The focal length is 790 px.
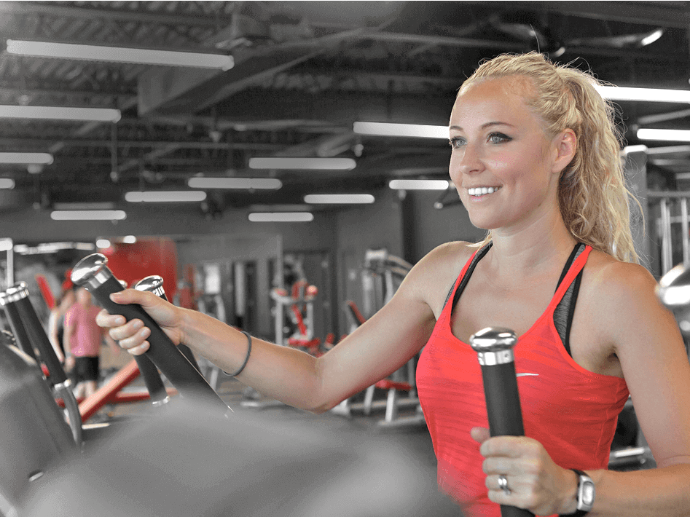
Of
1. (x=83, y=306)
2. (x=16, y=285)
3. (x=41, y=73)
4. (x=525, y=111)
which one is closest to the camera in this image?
(x=525, y=111)

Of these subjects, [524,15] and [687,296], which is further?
[524,15]

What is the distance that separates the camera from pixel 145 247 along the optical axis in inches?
728

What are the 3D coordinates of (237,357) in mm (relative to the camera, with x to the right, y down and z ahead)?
(-193, 179, 1445)

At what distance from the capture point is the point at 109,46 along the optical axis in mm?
5666

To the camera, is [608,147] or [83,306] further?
[83,306]

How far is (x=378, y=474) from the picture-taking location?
98cm

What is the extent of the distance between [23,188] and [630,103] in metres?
11.9

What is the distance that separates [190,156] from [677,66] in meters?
9.26

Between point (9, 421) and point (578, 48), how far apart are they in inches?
305

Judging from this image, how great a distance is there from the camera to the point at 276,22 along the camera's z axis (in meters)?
5.71

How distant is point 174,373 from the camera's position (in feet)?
3.77

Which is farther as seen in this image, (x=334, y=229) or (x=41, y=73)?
(x=334, y=229)

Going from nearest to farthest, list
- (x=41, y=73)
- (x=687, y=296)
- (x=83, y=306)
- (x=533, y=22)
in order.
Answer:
(x=687, y=296) < (x=533, y=22) < (x=83, y=306) < (x=41, y=73)

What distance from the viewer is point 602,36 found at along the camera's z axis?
772 cm

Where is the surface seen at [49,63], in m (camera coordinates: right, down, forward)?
(-3.51, -2.33, 9.70)

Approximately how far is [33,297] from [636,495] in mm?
12244

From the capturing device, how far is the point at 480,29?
25.9ft

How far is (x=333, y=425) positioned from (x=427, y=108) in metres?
9.70

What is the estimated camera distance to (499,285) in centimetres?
131

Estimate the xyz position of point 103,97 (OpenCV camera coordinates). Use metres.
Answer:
(-3.37, -2.25, 11.33)

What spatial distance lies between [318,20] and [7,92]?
220 inches

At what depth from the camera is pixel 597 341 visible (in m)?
1.11
